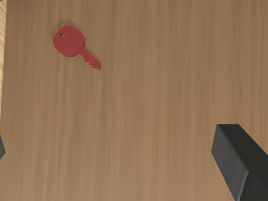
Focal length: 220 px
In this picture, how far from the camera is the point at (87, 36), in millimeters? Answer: 188 mm
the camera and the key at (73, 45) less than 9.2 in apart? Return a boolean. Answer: True
